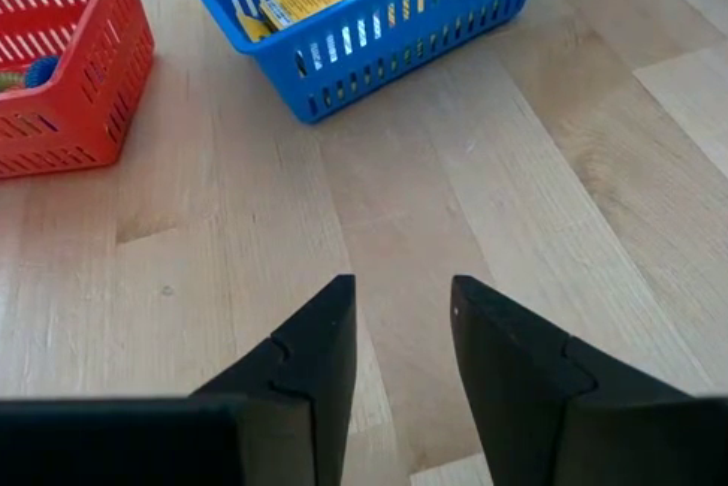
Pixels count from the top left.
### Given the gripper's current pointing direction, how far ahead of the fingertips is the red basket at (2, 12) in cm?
18.8

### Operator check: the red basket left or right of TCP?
left

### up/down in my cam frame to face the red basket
up

